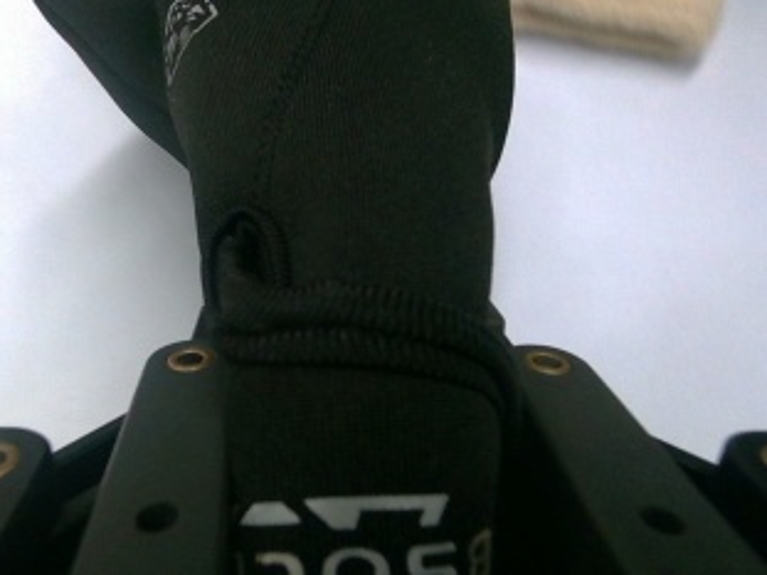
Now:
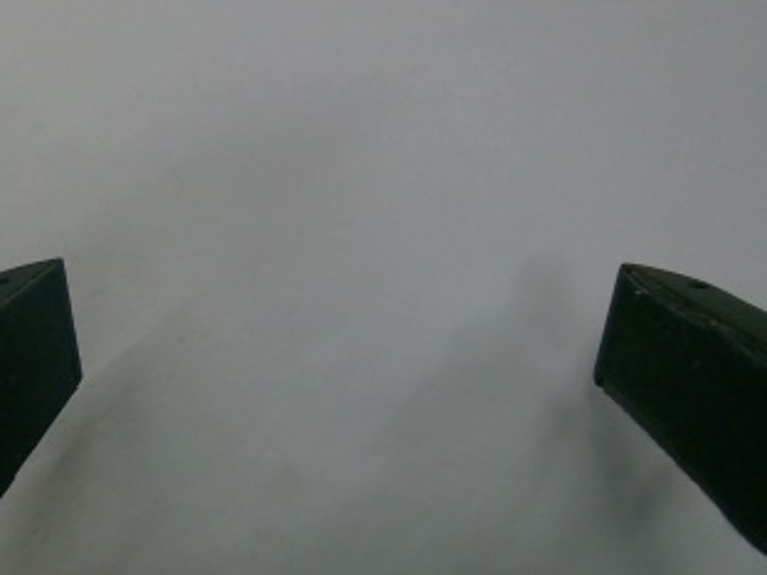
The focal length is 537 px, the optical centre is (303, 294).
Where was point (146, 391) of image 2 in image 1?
out of view
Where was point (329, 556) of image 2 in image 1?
out of view
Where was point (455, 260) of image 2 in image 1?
out of view
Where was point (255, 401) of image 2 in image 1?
out of view
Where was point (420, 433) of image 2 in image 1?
out of view
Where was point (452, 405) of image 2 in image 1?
out of view
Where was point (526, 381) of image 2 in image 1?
out of view
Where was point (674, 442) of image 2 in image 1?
on the gripper
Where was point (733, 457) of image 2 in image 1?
on the gripper
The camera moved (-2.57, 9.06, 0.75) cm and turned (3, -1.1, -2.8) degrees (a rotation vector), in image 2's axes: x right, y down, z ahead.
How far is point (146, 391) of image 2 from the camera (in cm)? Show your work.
Same point in image 1: out of view, so can't triangulate
Depth by eye ~ 10.6 cm
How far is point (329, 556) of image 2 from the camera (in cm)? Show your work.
Same point in image 1: out of view, so can't triangulate
Depth by eye ~ 9.3 cm
